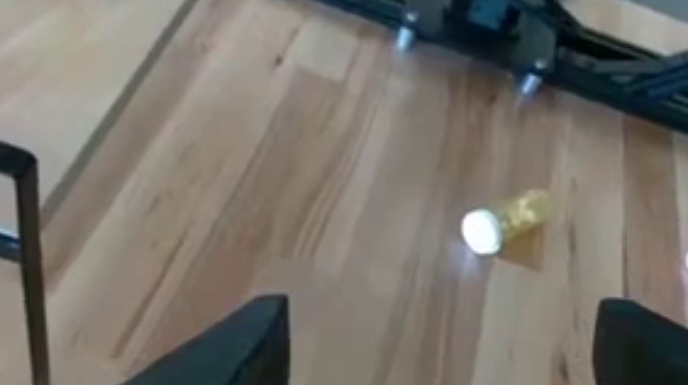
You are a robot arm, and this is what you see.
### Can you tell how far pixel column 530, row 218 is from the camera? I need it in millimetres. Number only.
509

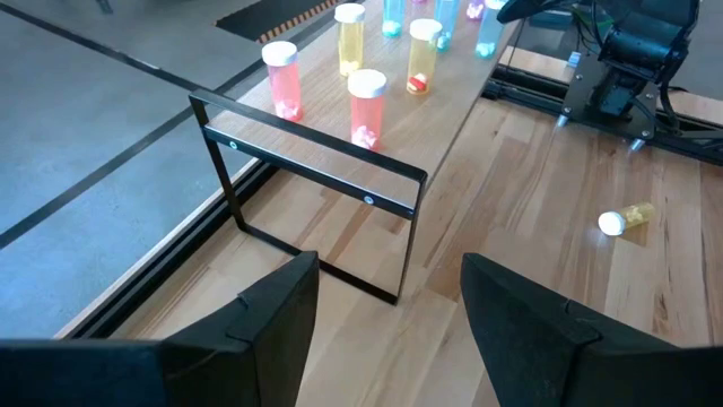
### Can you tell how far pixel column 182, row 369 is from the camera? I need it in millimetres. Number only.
37

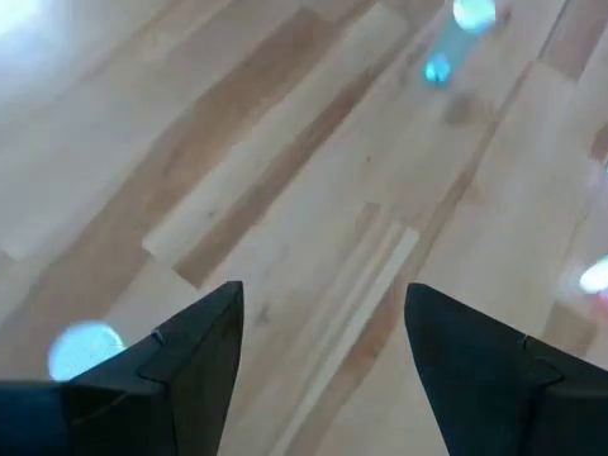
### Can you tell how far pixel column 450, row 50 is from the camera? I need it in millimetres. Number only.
338

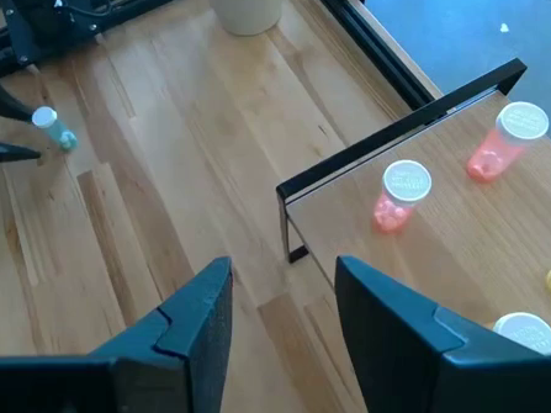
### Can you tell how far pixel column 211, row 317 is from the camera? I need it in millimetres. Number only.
71

